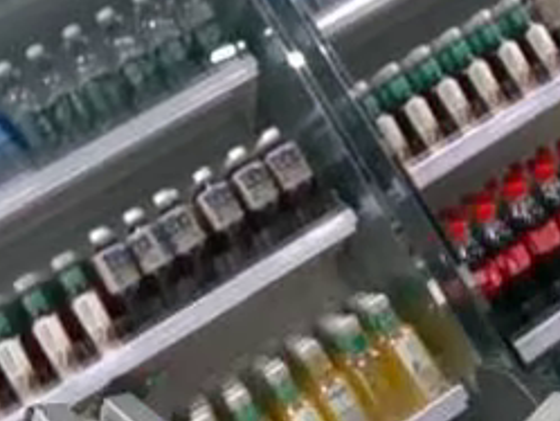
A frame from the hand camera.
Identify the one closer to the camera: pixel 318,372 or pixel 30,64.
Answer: pixel 318,372
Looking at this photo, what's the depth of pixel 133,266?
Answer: 1.3m
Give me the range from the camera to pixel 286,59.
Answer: 1.2m
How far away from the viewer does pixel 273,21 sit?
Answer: 1.2m
